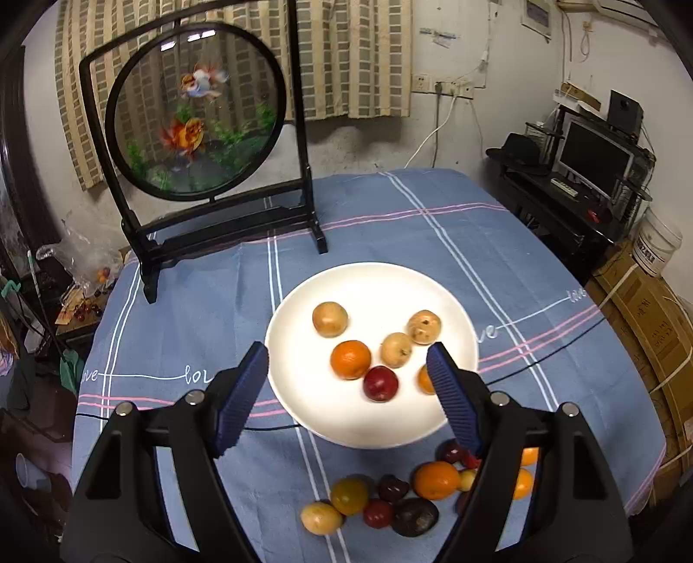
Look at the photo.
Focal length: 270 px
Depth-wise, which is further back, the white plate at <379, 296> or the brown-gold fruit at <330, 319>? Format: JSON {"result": "white plate"}
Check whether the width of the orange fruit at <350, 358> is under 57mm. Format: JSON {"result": true}
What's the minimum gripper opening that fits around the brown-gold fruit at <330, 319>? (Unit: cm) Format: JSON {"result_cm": 4.4}
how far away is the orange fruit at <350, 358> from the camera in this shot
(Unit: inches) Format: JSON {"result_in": 10.6}
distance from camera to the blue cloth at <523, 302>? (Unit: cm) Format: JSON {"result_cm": 35.3}
